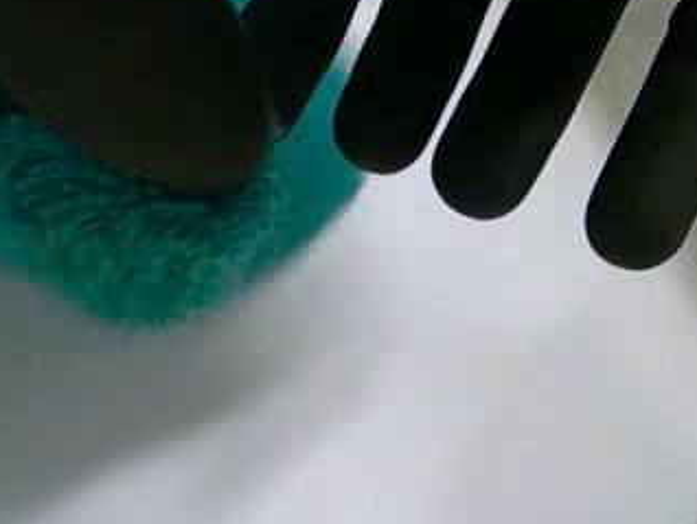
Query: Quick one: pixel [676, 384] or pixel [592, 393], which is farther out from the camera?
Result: It's pixel [676, 384].
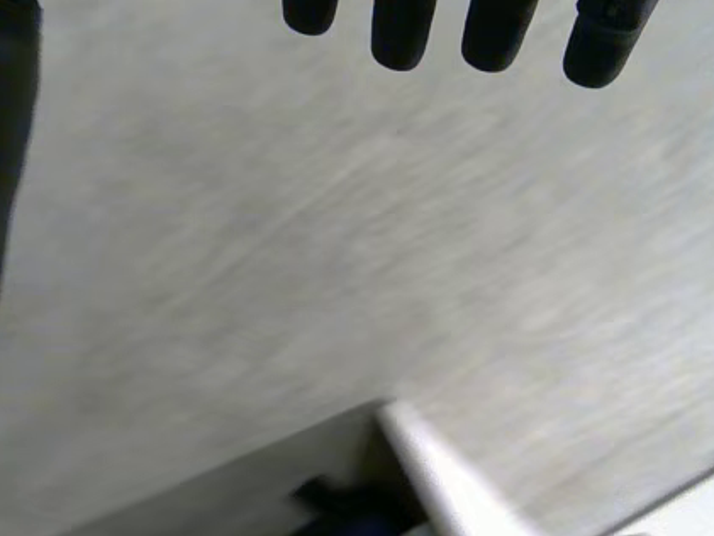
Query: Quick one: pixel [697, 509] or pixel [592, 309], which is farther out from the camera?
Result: It's pixel [697, 509].
